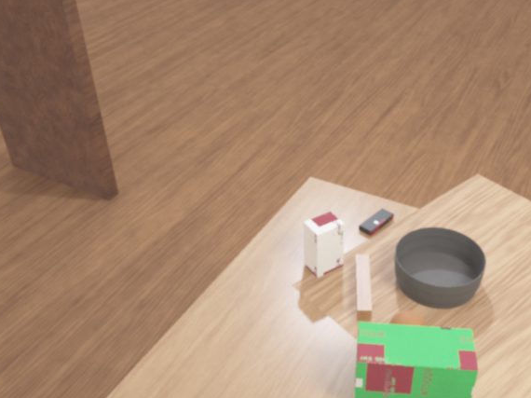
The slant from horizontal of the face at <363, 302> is 0 deg.
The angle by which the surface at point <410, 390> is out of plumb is 0 deg.
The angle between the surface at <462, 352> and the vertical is 90 deg.
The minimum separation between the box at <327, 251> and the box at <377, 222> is 8.4 cm.
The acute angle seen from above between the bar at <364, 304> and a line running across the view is 84 deg.
